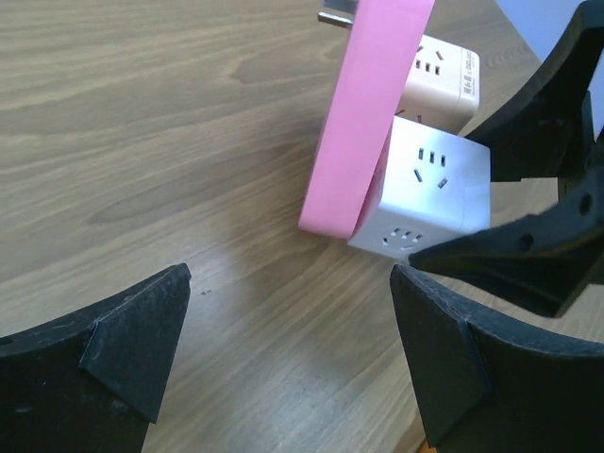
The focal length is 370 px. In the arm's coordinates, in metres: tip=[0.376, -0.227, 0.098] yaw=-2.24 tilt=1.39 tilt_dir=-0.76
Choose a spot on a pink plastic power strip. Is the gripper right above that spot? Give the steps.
Pink plastic power strip: at (389, 27)
Spot straight below the gripper: (234, 319)
Error right in the image ~ 0.015 m
Error up in the image ~ 0.082 m
Image right, in the arm's axes = (cos(yaw), sin(yaw)) = (cos(-2.24), sin(-2.24)) = (-0.620, -0.784)
Image up, in the arm's axes = (-sin(yaw), cos(yaw)) = (0.784, -0.620)
Move = error right * image right + error up * image up = 0.015 * (-0.620, -0.784) + 0.082 * (0.784, -0.620) = (0.055, -0.063) m
Target = tip + move = (0.376, -0.227) + (0.055, -0.063) = (0.431, -0.290) m
Length of the move = sqrt(0.055**2 + (-0.063)**2) = 0.084 m
Lined up (within 0.02 m)? 0.084 >= 0.02, so no
